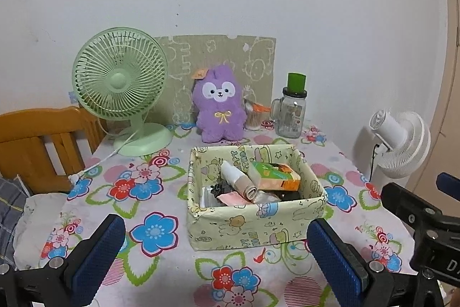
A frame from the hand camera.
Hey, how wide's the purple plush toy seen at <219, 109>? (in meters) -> I'd say 0.14 meters.
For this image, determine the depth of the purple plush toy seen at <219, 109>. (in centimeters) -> Estimated at 58 centimeters.
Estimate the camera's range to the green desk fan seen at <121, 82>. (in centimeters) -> Its depth is about 41 centimeters.
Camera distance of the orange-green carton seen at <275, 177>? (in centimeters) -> Maybe 32 centimeters.
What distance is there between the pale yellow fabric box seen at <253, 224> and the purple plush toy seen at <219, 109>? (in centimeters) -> Best guess: 37 centimeters.
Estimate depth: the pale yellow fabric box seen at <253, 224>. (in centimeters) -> Depth: 28 centimeters.
